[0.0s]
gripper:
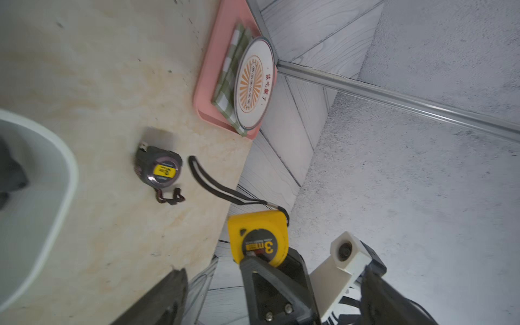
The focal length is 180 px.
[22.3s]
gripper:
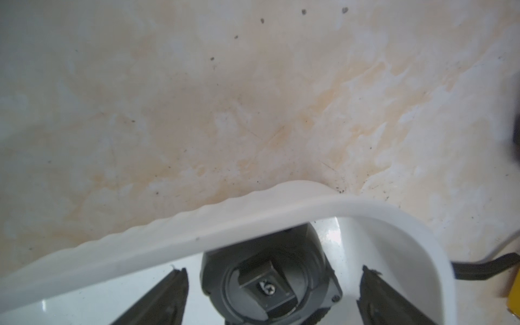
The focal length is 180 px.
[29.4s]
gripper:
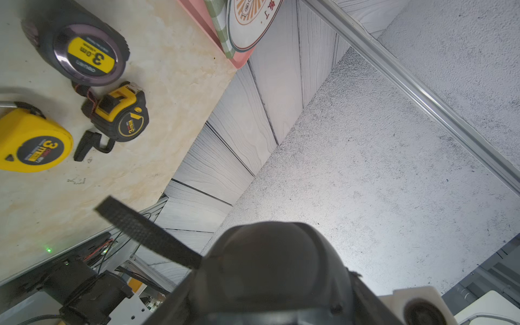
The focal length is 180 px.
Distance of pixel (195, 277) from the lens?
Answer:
7.5 centimeters.
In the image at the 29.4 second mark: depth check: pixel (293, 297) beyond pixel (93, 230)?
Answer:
No
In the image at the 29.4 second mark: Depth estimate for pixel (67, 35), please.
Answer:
Somewhere near 14.2 centimeters.
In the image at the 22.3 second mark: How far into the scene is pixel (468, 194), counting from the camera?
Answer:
I'd estimate 13.1 centimeters.
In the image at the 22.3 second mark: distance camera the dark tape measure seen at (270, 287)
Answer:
It's about 8.4 centimeters away.
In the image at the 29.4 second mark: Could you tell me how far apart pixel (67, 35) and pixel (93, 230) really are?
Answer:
That's roughly 41.9 centimeters.
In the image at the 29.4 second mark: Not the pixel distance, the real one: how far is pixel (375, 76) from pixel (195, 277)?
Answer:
approx 61.8 centimeters
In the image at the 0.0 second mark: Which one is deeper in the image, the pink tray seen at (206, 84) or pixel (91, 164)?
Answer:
The pink tray seen at (206, 84) is the farther one.
